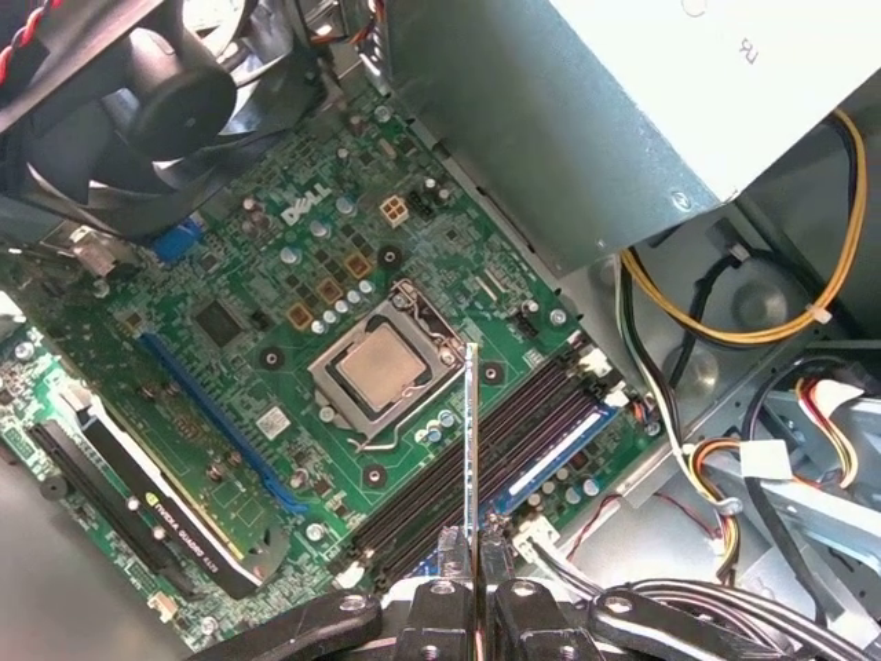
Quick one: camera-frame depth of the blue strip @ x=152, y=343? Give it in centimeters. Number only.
25.0

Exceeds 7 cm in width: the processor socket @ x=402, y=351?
no

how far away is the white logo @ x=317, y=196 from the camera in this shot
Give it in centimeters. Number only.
26.5

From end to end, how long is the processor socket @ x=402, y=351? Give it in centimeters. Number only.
6.6

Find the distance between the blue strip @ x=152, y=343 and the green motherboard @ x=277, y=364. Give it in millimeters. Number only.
57

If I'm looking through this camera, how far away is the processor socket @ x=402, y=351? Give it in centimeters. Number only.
26.1

